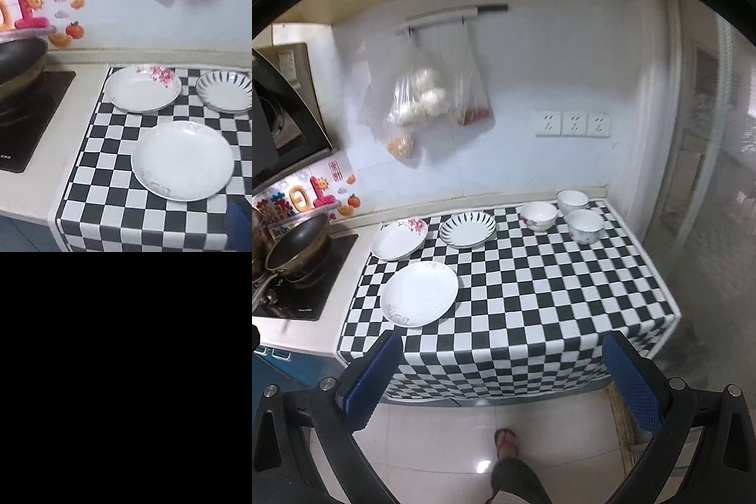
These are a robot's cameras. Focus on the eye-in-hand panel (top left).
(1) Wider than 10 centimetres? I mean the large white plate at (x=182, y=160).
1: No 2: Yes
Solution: 2
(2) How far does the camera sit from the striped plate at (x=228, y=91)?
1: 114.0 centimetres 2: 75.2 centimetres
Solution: 2
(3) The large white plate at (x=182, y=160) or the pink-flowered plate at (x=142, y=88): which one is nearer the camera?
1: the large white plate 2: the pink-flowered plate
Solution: 1
